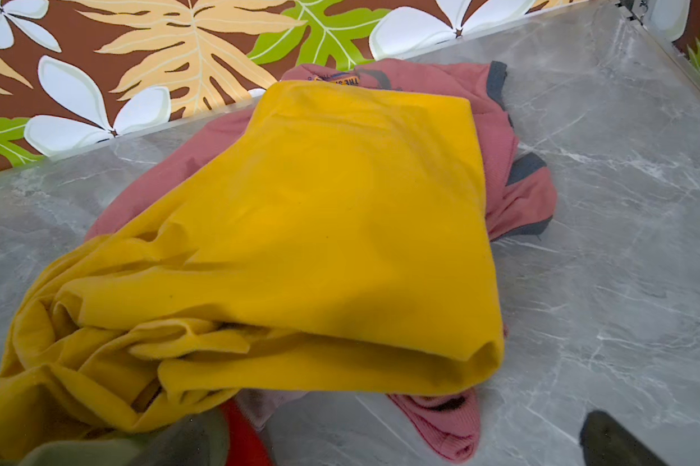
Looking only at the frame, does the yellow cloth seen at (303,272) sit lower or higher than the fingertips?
higher
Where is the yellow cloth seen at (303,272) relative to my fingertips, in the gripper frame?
left by 0.041 m, down by 0.020 m and forward by 0.097 m
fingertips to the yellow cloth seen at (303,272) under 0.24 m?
yes
